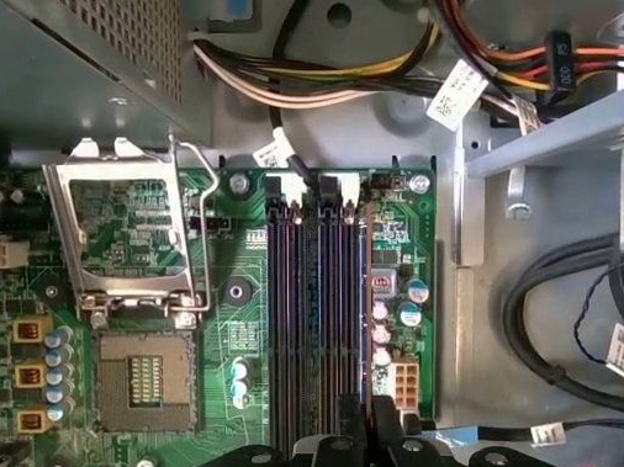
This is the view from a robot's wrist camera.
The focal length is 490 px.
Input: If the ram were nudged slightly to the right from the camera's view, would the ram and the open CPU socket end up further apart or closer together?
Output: further apart
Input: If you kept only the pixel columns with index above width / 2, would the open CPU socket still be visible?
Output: no
